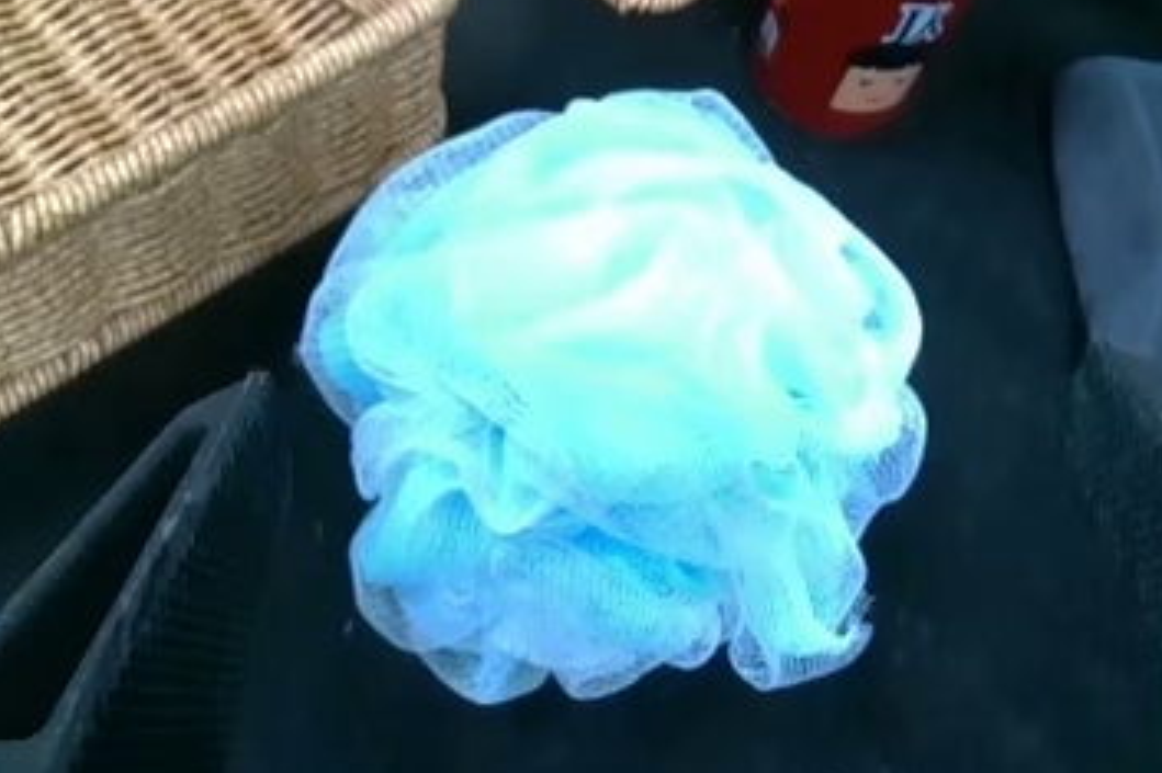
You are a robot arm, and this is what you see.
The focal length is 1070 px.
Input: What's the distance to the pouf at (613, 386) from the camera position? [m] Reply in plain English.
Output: The range from the camera to the pouf at (613, 386) is 0.203 m.
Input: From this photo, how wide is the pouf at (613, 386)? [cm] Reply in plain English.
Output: The span of the pouf at (613, 386) from edge to edge is 12.7 cm.
